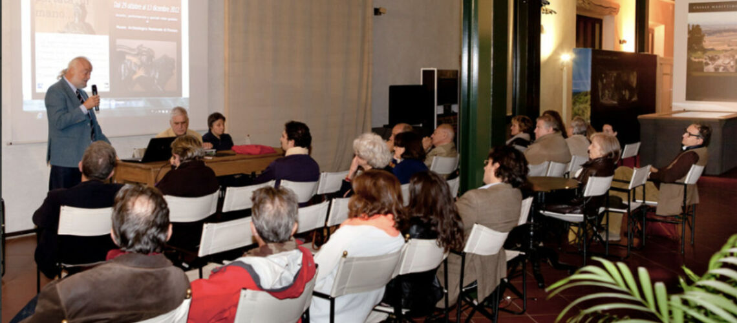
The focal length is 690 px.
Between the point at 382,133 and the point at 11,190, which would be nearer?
the point at 11,190

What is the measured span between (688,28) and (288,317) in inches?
491

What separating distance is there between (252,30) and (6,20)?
3160 millimetres

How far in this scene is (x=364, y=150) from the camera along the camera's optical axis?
16.0 feet

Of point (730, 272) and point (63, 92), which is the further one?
point (63, 92)

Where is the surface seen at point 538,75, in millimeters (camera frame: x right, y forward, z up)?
(3077, 12492, 1547)

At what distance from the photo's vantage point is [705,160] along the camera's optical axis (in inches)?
273

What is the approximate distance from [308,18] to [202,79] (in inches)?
83.9

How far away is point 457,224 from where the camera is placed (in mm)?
3662

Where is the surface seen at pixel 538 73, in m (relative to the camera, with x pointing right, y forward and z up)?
(3.07, 12.48, 1.59)

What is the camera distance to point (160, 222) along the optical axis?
8.19ft

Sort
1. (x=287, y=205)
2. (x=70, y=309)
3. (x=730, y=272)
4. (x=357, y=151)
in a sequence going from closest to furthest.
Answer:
1. (x=730, y=272)
2. (x=70, y=309)
3. (x=287, y=205)
4. (x=357, y=151)

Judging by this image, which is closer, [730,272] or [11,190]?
[730,272]

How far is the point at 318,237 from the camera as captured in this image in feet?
20.7

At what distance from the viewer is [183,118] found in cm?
700

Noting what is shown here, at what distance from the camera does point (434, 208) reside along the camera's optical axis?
3586 mm

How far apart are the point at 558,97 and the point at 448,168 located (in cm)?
847

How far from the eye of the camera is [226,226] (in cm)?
358

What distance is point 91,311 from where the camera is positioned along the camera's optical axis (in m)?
2.13

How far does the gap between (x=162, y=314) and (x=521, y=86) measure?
1070cm

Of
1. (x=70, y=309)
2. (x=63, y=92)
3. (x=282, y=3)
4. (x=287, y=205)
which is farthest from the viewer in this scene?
(x=282, y=3)

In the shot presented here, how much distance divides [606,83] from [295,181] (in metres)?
10.3

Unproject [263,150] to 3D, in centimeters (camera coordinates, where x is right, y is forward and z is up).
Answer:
(-107, 705, 12)
